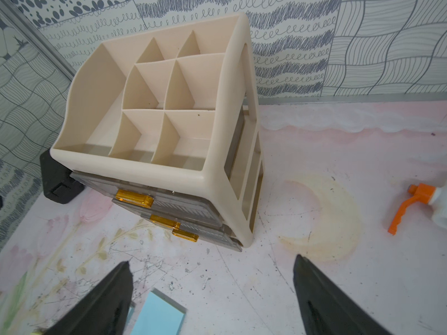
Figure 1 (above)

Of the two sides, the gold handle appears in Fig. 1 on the left.
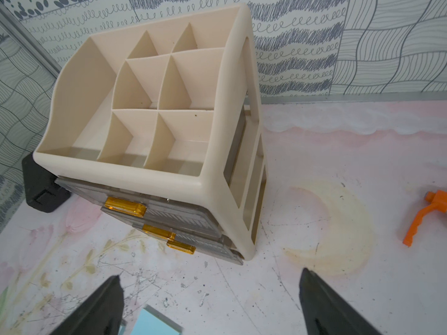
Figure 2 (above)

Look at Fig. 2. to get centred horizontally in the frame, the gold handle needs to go right.
